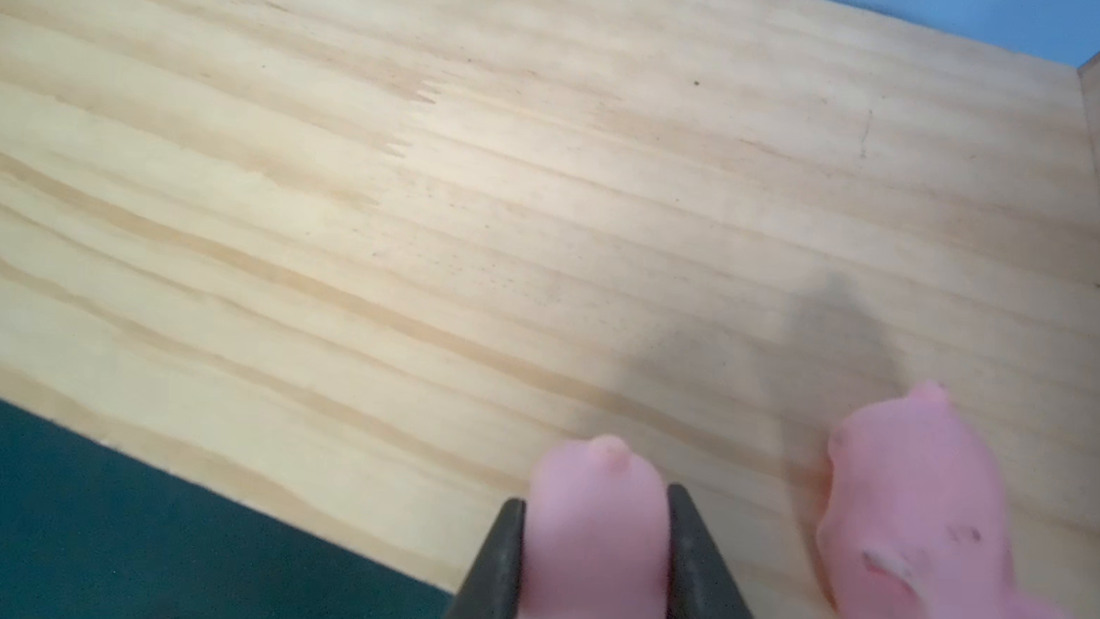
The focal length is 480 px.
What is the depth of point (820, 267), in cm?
13.0
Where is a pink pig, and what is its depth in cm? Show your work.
Location: (913, 542)
Opposite edges: (831, 586), (1005, 503)
Apparent span = sqrt((1005 - 831)^2 + (586 - 503)^2) = 193 px
True span ≈ 3.4 cm
Distance = focal length * true span / apparent span = 480 * 3.4 / 193 = 8.5 cm
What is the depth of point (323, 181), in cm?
13.6
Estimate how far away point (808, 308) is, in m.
0.125
